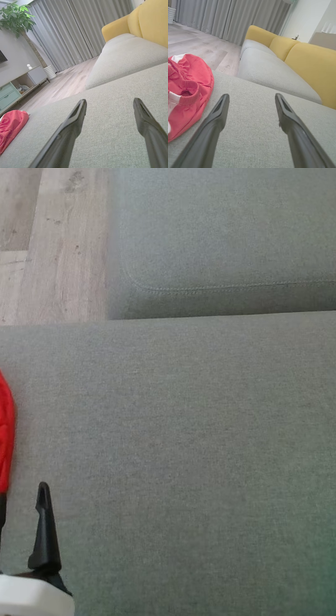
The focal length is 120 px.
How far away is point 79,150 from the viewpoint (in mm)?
225

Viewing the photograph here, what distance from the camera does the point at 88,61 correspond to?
11.773ft

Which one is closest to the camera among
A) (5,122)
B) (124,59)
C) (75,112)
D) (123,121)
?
(75,112)

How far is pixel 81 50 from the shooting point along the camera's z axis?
388.4 cm

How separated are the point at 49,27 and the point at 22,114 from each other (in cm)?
387.8

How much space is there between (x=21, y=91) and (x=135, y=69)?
2.673 metres

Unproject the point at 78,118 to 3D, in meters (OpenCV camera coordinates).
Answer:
(-0.004, 0.026, 0.087)

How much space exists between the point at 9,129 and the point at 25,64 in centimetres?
319.9

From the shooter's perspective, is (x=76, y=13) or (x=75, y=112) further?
(x=76, y=13)

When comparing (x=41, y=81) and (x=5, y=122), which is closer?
(x=5, y=122)

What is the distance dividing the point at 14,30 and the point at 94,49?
2069mm

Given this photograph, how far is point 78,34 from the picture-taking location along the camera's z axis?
371.7 centimetres

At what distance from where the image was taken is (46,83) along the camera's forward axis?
341.3cm

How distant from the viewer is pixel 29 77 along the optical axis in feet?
9.285

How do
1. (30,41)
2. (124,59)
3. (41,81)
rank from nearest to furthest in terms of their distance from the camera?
(124,59)
(41,81)
(30,41)

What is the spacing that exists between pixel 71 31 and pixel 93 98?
3743 millimetres

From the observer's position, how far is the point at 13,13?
2963 mm

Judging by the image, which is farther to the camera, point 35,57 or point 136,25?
point 35,57

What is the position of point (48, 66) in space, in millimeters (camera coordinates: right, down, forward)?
(-973, -468, 3536)

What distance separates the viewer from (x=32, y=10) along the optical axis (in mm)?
3790

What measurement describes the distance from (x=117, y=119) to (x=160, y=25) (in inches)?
30.81

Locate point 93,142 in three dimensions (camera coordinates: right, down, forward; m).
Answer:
(0.019, 0.117, 0.221)

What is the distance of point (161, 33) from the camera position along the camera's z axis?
718 mm
